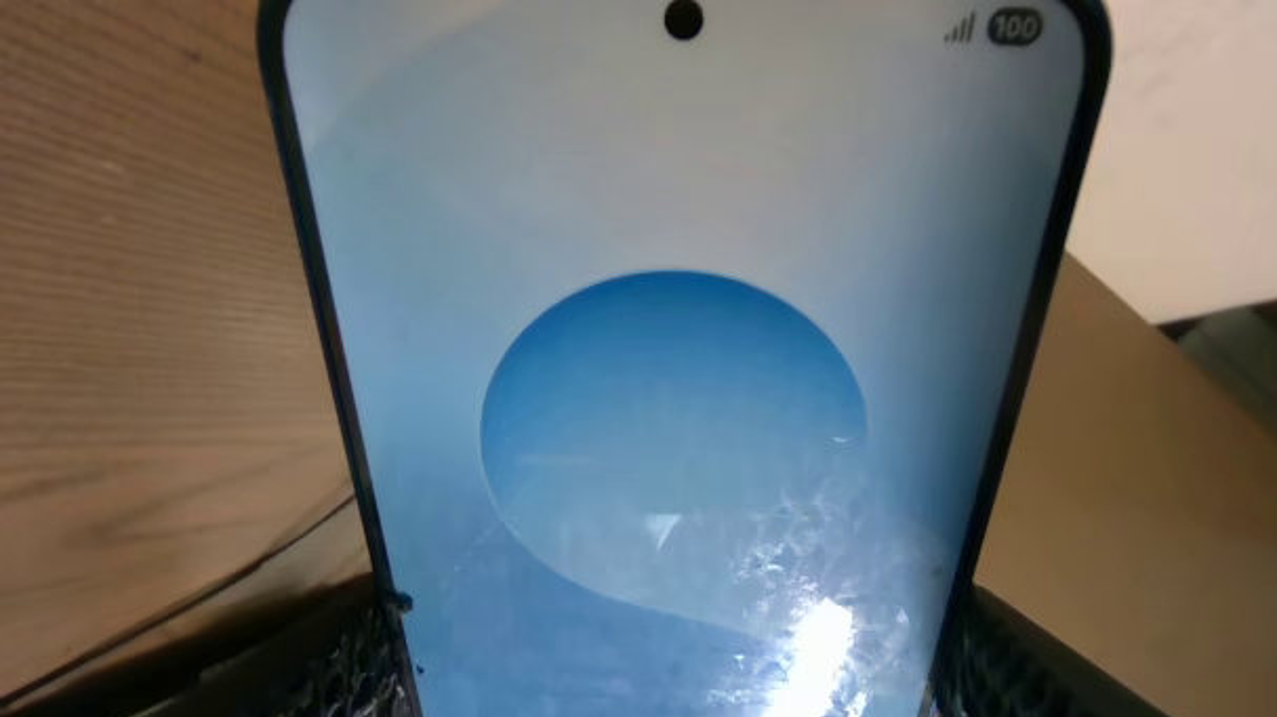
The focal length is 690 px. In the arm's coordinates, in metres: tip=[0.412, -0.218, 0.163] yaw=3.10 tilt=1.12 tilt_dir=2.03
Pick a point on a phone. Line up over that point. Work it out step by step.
Phone: at (684, 219)
Spot straight below the gripper: (671, 620)
Offset right in the picture ≈ 0.032 m
Offset up in the picture ≈ 0.035 m
Picture right, in the arm's axes = (cos(yaw), sin(yaw)) = (cos(3.10), sin(3.10)) = (-0.999, 0.042)
Picture up, in the arm's axes = (-sin(yaw), cos(yaw)) = (-0.042, -0.999)
Move = offset right · picture right + offset up · picture up = 0.032 · (-0.999, 0.042) + 0.035 · (-0.042, -0.999) = (-0.033, -0.034) m
New position = tip + move = (0.412, -0.218) + (-0.033, -0.034) = (0.379, -0.252) m
Length of the move = √((-0.033)² + (-0.034)²) = 0.047 m
Lined up to begin with (within 0.02 m)? 0.047 ≥ 0.02, so no
